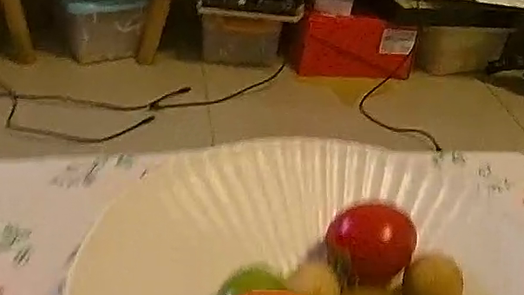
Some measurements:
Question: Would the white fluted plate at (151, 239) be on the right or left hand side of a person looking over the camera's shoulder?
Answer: left

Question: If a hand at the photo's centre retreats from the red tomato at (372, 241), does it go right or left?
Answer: left

